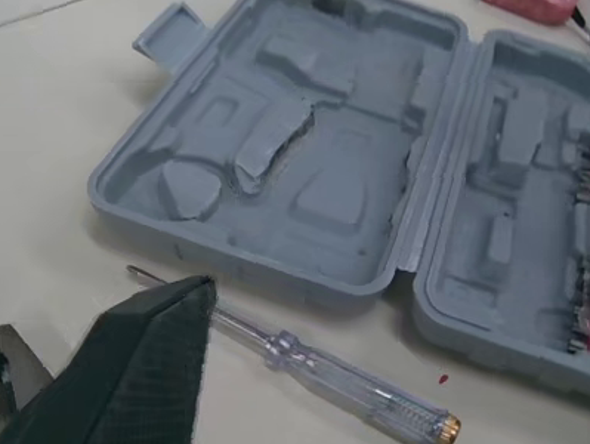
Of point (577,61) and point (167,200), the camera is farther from point (577,61).
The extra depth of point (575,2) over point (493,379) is 16.4 centimetres.
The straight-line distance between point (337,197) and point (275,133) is 4.1 centimetres.
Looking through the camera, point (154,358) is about 7.5 centimetres away.
